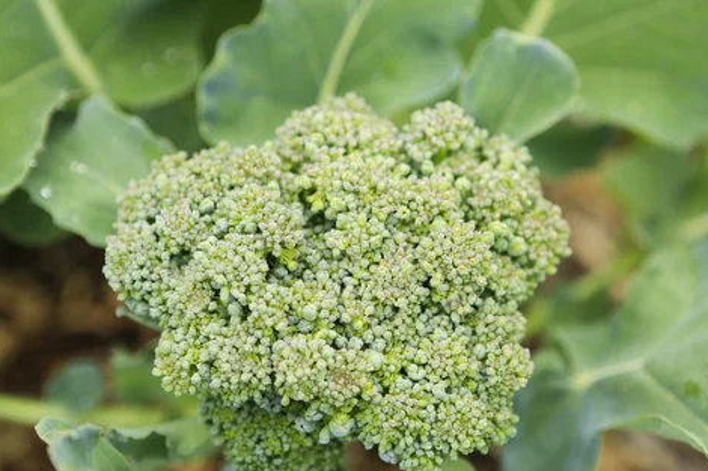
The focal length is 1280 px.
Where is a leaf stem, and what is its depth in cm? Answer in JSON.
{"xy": [59, 411], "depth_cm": 44.3}
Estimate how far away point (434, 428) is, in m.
0.335
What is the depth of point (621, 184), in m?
0.514
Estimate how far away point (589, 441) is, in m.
0.395
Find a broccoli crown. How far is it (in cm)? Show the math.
Position in the image: (341, 285)
Endpoints: (115, 289), (567, 253)
Size in pixels = √((567 − 115)² + (289 − 253)²) = 453 px
Actual size ≈ 12.2 cm
Distance from the camera = focal length × actual size ÷ size in pixels = 1280 × 12.2 ÷ 453 = 34.5 cm
